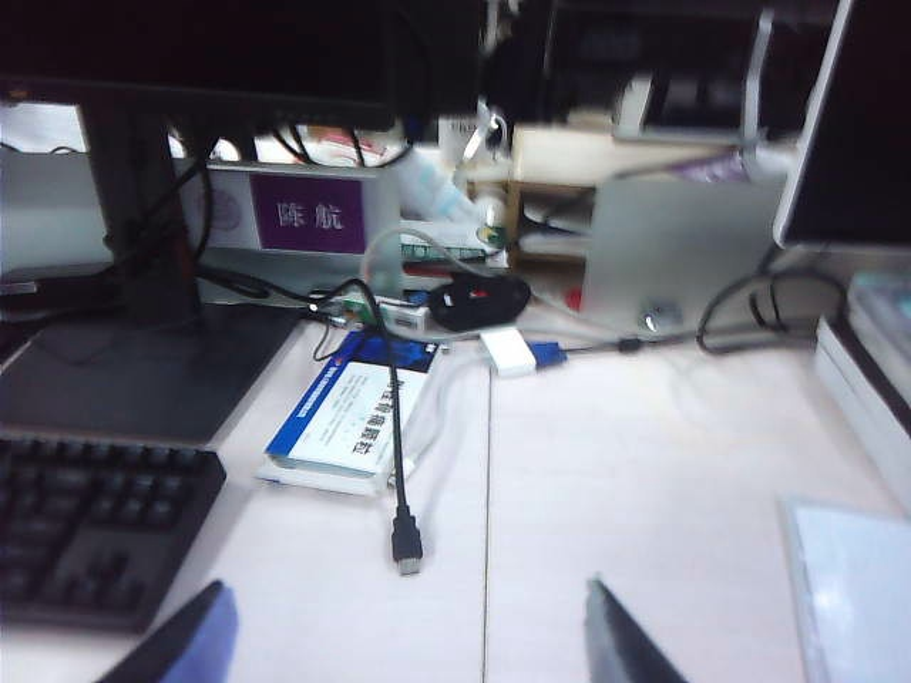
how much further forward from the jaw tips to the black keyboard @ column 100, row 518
Looking down the gripper's axis, the fingertips are behind the black keyboard @ column 100, row 518 by 24.0 centimeters.

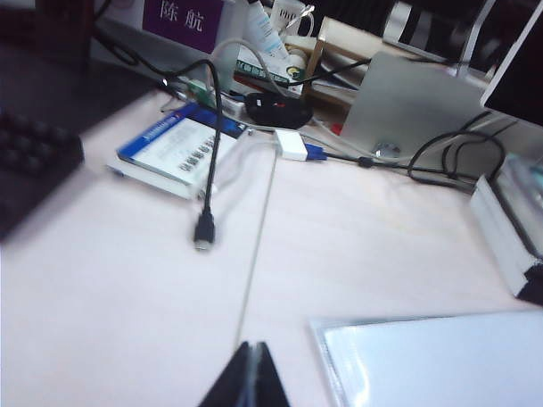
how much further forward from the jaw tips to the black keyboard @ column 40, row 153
Looking down the gripper's axis, the fingertips are behind the black keyboard @ column 40, row 153 by 26.9 centimeters.

